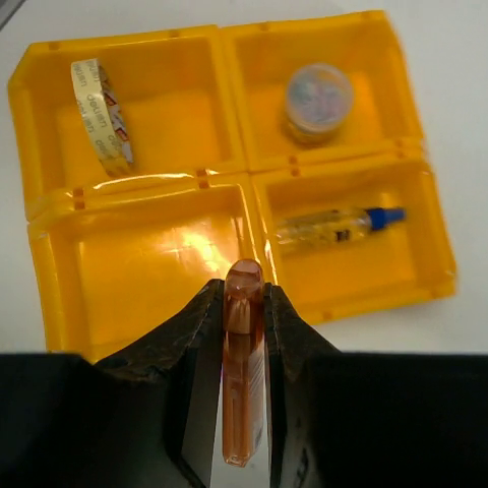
**Question:** What is the depth value of the yellow-orange tray at [201, 179]?
**Answer:** 29.1 cm

**Question:** What is the depth value of the round greyish jar at [318, 99]?
**Answer:** 34.7 cm

**Question:** What is the depth value of the blue cap at [378, 219]?
**Answer:** 36.0 cm

**Question:** In this image, is the round greyish jar at [318, 99] narrower than 3 cm?
**Answer:** No

